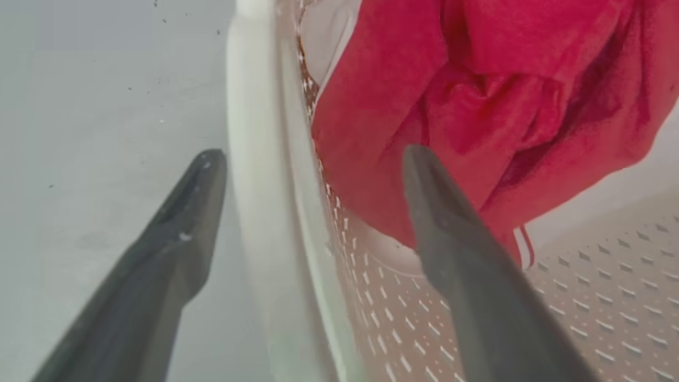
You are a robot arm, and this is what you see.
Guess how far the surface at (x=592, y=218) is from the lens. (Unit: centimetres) 28.5
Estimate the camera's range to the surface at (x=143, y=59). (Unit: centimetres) 24.3
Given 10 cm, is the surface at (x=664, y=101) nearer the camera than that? no
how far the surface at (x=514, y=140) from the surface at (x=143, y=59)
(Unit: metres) 0.200
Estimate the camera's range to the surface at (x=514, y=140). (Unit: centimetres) 20.6
